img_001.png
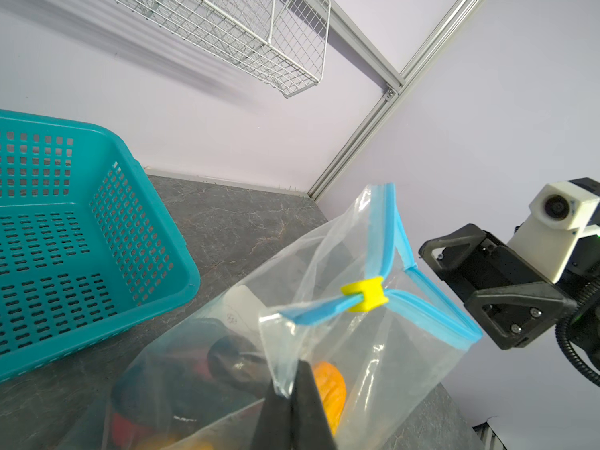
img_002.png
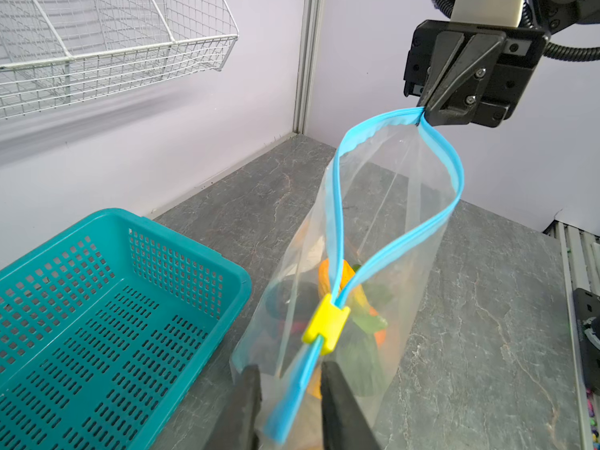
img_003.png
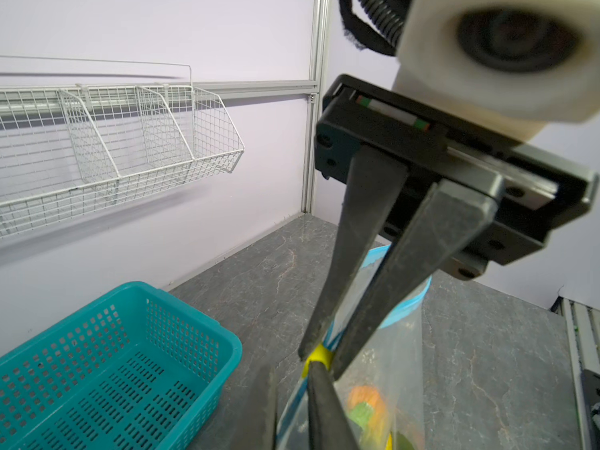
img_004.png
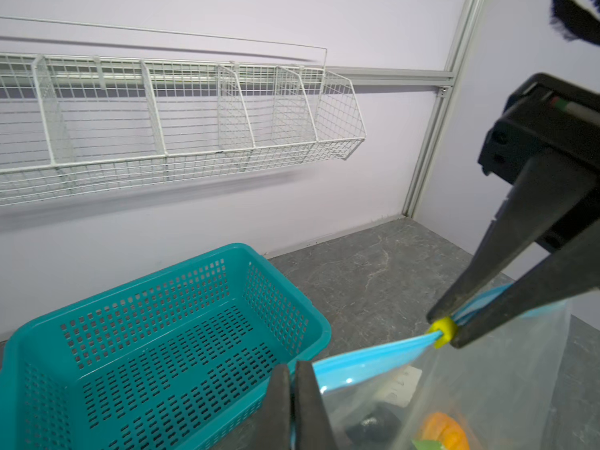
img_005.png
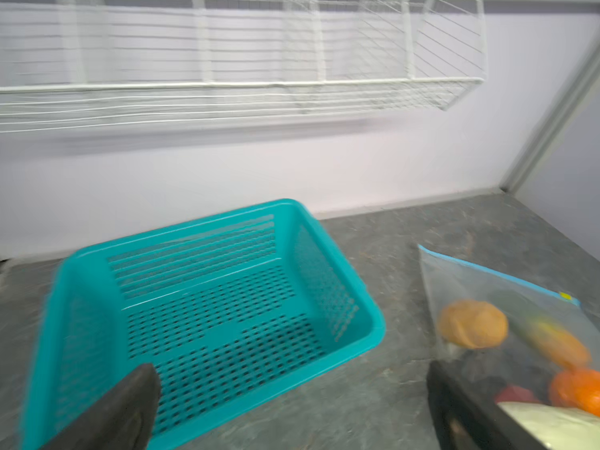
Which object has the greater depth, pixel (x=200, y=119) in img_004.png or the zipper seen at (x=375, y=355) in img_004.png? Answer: pixel (x=200, y=119) in img_004.png
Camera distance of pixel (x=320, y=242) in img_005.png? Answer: 40.6 cm
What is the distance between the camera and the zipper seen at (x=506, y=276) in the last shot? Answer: 52.8 cm
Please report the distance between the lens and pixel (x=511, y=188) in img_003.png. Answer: 10.4 cm
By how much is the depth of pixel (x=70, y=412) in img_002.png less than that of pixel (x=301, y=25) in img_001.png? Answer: 19.7 cm
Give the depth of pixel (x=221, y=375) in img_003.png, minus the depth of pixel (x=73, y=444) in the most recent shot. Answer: 27.3 cm
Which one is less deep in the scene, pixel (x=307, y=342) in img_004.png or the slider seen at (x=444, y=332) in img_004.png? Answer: the slider seen at (x=444, y=332) in img_004.png
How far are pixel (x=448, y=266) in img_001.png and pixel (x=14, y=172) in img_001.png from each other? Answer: 50.1 cm
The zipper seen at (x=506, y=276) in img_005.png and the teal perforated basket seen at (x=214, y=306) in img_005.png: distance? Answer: 53.3 cm
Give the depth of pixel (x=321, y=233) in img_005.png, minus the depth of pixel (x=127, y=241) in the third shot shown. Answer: -11.8 cm
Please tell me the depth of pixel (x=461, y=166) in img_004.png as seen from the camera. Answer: 80.3 cm
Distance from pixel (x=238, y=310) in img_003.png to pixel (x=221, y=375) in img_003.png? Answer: 23.5 cm
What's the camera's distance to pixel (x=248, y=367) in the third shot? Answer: 45.9 cm
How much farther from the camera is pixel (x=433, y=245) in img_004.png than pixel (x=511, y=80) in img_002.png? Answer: 54.6 cm
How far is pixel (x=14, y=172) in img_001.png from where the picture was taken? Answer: 29.7 cm
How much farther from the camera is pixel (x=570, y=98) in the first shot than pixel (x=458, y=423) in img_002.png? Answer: 23.5 cm
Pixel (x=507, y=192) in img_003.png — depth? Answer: 10.4 cm
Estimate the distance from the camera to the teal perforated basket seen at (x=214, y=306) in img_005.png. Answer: 42.4 cm
